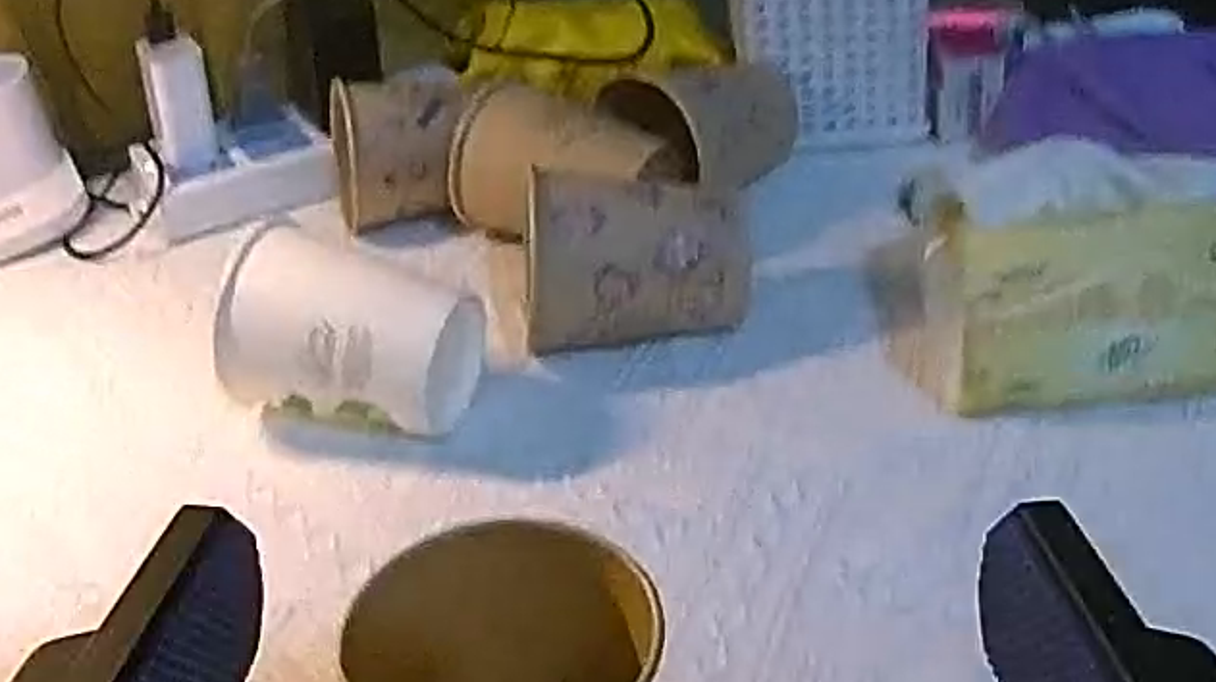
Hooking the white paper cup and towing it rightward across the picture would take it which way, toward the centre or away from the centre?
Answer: Toward the centre
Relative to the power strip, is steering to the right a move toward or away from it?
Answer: Away from
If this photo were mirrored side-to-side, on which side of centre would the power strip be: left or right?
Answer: Right
